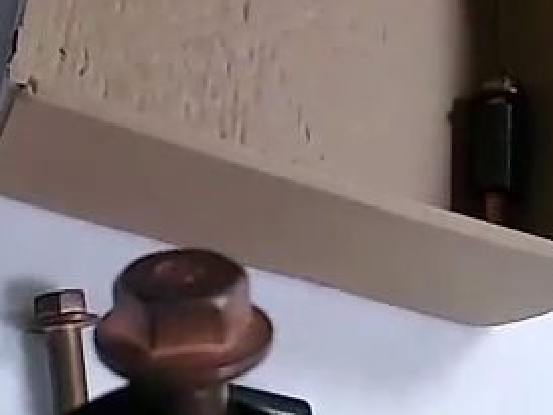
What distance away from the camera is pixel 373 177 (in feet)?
1.06

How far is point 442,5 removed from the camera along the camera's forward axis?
37.0cm

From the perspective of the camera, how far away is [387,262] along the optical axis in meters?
0.28

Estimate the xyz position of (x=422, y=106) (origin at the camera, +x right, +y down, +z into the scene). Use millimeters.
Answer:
(54, -37, 347)

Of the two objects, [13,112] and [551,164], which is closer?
[13,112]

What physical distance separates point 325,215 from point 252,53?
93 mm

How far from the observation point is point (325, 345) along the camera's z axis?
0.966 ft

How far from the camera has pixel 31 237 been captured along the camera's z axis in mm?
264

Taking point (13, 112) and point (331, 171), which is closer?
point (13, 112)

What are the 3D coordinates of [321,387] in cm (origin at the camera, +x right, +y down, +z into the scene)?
(1.4, 5.7, 28.8)

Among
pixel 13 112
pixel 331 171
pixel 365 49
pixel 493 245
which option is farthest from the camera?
pixel 365 49

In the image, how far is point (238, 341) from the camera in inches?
4.08

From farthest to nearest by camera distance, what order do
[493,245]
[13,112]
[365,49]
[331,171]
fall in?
[365,49]
[331,171]
[493,245]
[13,112]

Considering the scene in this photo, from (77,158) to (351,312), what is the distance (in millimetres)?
113

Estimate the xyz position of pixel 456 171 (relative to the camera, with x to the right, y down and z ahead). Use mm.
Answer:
(66, -13, 343)

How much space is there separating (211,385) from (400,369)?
0.667 ft

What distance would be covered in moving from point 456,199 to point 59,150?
0.529 feet

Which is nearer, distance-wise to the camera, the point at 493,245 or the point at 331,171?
the point at 493,245

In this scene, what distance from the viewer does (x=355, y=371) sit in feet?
0.97

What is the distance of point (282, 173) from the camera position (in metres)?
0.23

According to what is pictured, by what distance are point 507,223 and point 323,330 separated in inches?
3.31

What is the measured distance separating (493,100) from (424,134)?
0.092ft

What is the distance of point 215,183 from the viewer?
239mm
